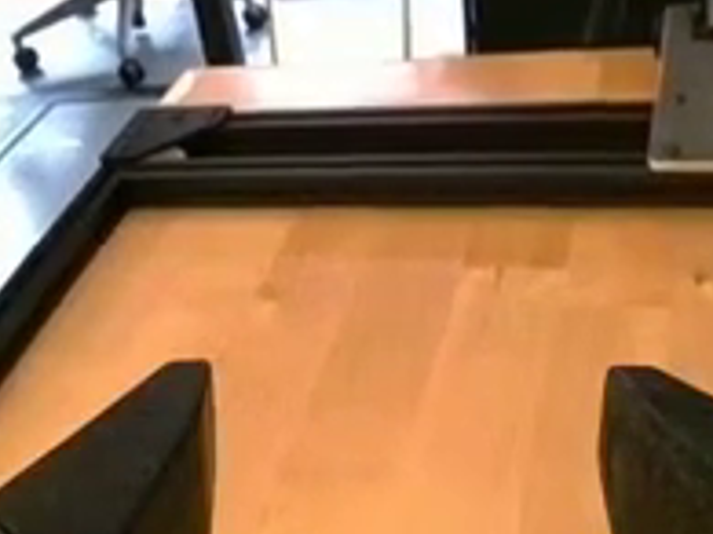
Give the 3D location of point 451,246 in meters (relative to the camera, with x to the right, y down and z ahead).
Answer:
(0.044, -0.010, 0.572)

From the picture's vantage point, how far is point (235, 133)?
67.7 centimetres

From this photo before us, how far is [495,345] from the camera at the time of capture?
0.507 m

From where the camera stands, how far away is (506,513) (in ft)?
1.409

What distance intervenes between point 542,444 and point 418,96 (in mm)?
294

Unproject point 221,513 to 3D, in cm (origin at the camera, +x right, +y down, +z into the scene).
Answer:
(-5.2, 9.3, 44.9)

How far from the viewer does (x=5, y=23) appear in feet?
11.063

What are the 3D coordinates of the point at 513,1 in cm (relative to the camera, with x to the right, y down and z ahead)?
(28.6, -49.2, 219.6)

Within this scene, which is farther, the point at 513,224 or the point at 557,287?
the point at 513,224

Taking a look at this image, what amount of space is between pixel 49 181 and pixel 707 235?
2.250 metres

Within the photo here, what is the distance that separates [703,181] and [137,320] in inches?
10.76

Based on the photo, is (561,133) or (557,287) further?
(561,133)

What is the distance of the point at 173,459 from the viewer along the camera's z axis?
0.085m

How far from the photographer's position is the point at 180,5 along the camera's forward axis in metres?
3.251

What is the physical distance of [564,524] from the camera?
0.421 meters

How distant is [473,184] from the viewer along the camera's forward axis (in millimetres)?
597

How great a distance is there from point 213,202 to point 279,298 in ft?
0.339

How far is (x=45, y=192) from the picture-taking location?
2571mm

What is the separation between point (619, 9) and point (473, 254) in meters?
0.352
